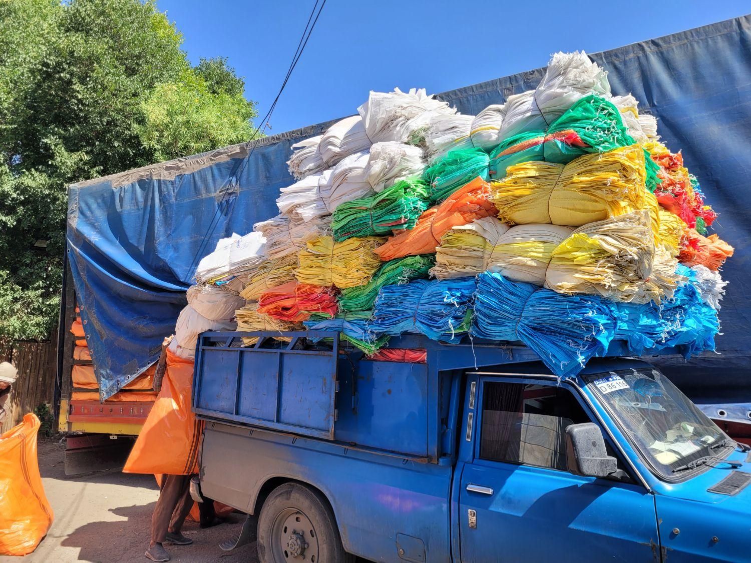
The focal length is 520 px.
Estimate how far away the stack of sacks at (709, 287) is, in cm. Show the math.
Endpoints: (691, 266), (722, 299)
Physical span ≈ 30.2 cm
Apparent span = √((722 - 691)² + (299 - 266)²) = 45 px
Distance from the camera = focal length × physical span / apparent span = 520 × 30.2 / 45 = 349.0 cm
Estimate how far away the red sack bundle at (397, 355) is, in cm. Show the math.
Endpoints: (367, 356), (426, 357)
Physical span ≈ 38.4 cm
Apparent span = √((426 - 367)² + (357 - 356)²) = 59 px
Distance from the camera = focal length × physical span / apparent span = 520 × 38.4 / 59 = 338.4 cm
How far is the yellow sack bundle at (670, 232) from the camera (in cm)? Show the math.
Endpoints: (672, 213), (672, 255)
Physical span ≈ 26.4 cm
Apparent span = 255 - 213 = 42 px
Distance from the camera = focal length × physical span / apparent span = 520 × 26.4 / 42 = 326.9 cm
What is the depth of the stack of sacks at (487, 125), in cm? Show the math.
Endpoints: (496, 104), (488, 153)
Physical span ≈ 33.6 cm
Apparent span = √((496 - 488)² + (153 - 104)²) = 50 px
Distance from the camera = focal length × physical span / apparent span = 520 × 33.6 / 50 = 349.4 cm
